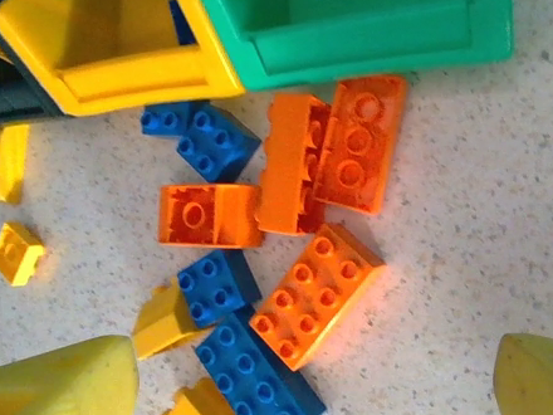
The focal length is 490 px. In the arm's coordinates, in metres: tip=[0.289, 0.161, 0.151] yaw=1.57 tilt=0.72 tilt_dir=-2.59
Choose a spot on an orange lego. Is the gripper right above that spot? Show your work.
Orange lego: pixel (316, 292)
Going straight down, the gripper lands at: (445, 292)
Error right in the picture ≈ -0.055 m
Error up in the picture ≈ 0.001 m
Picture right, in the arm's axes = (cos(yaw), sin(yaw)) = (cos(1.57), sin(1.57)) = (0.001, 1.000)
Picture up, in the arm's axes = (-sin(yaw), cos(yaw)) = (-1.000, 0.001)
Move = error right · picture right + error up · picture up = -0.055 · (0.001, 1.000) + 0.001 · (-1.000, 0.001) = (-0.001, -0.055) m
Target = tip + move = (0.289, 0.161) + (-0.001, -0.055) = (0.288, 0.106) m
Length of the move = √((-0.001)² + (-0.055)²) = 0.055 m
Lined up (within 0.02 m)? 0.055 ≥ 0.02, so no
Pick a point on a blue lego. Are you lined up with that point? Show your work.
Blue lego: pixel (259, 384)
Going straight down, the gripper lands at: (445, 292)
Error right in the picture ≈ -0.083 m
Error up in the picture ≈ -0.042 m
Picture right, in the arm's axes = (cos(yaw), sin(yaw)) = (cos(1.57), sin(1.57)) = (0.001, 1.000)
Picture up, in the arm's axes = (-sin(yaw), cos(yaw)) = (-1.000, 0.001)
Move = error right · picture right + error up · picture up = -0.083 · (0.001, 1.000) + (-0.042) · (-1.000, 0.001) = (0.042, -0.083) m
Target = tip + move = (0.289, 0.161) + (0.042, -0.083) = (0.331, 0.078) m
Length of the move = √(0.042² + (-0.083)²) = 0.093 m
Lined up (within 0.02 m)? 0.093 ≥ 0.02, so no
